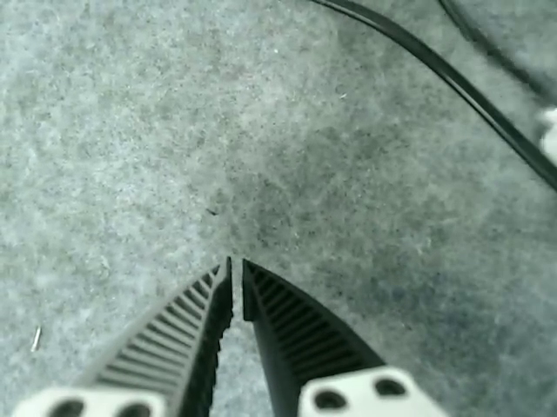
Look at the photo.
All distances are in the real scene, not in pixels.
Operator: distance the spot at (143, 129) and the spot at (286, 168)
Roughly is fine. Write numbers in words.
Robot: five centimetres
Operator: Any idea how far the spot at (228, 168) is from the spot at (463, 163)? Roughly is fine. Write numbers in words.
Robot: seven centimetres
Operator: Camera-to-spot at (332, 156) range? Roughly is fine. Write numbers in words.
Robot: twelve centimetres
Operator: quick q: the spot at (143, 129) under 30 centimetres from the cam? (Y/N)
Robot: Y
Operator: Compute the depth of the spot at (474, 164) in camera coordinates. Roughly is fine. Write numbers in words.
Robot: eleven centimetres
